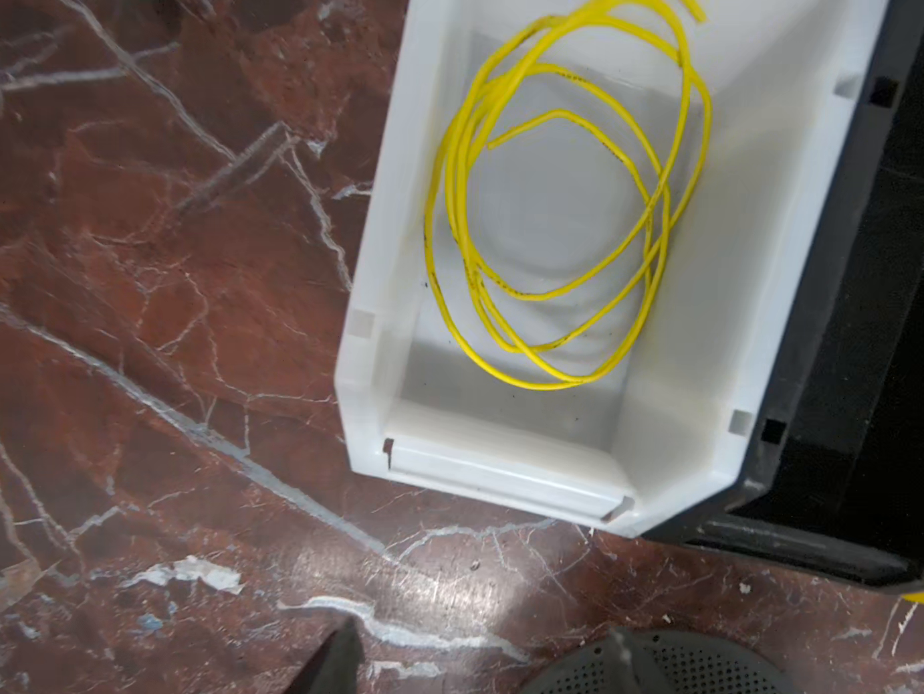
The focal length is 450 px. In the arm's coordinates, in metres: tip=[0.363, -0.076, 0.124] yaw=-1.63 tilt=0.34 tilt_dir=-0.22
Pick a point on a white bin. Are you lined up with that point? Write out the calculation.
White bin: pixel (383, 278)
Going straight down, the gripper lands at: (461, 479)
Error right in the image: about -0.024 m
Error up in the image: about 0.078 m
Image right, in the arm's axes = (cos(yaw), sin(yaw)) = (cos(-1.63), sin(-1.63)) = (-0.059, -0.998)
Image up, in the arm's axes = (-sin(yaw), cos(yaw)) = (0.998, -0.059)
Move = error right * image right + error up * image up = -0.024 * (-0.059, -0.998) + 0.078 * (0.998, -0.059) = (0.079, 0.019) m
New position = tip + move = (0.363, -0.076) + (0.079, 0.019) = (0.442, -0.057) m
Distance to move = sqrt(0.079^2 + 0.019^2) = 0.081 m
Lined up (within 0.02 m)? 0.081 >= 0.02, so no
